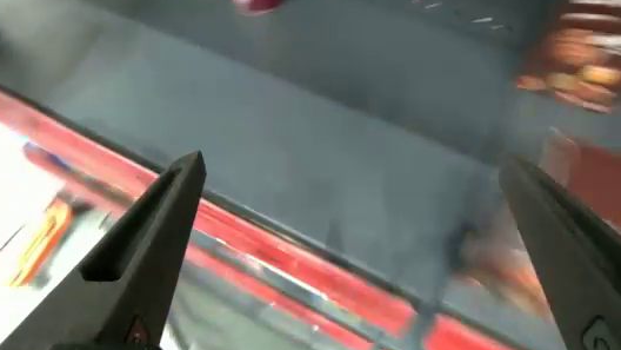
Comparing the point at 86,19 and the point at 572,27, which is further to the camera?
the point at 86,19

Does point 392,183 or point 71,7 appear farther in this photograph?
point 71,7

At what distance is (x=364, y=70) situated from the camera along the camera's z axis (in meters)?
0.408

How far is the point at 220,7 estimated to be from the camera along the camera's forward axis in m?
0.461

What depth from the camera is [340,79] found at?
40.4cm

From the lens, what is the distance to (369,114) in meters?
0.383

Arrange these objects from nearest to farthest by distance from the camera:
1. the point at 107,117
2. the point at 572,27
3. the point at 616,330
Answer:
1. the point at 616,330
2. the point at 572,27
3. the point at 107,117

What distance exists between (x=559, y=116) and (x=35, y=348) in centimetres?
43.5

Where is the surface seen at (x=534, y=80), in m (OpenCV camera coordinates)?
(0.225, -0.095, 0.370)

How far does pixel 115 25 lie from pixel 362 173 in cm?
34.1

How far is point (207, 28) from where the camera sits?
445mm

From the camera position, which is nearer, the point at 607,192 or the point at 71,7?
the point at 607,192

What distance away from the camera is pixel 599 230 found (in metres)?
0.083

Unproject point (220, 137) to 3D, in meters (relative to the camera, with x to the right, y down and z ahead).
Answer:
(-0.087, -0.037, 0.378)

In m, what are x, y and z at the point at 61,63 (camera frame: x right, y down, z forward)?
(-0.273, -0.123, 0.429)

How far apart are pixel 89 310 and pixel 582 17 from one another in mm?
381

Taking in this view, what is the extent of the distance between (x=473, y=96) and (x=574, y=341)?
34.5 centimetres

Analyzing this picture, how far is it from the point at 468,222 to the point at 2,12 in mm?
579

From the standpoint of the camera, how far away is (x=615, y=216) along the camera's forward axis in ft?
1.057

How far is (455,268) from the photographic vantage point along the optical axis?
0.312 m

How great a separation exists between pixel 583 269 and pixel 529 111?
1.146 ft

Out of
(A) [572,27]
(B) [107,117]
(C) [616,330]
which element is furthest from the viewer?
(B) [107,117]

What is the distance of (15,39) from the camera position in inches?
17.67
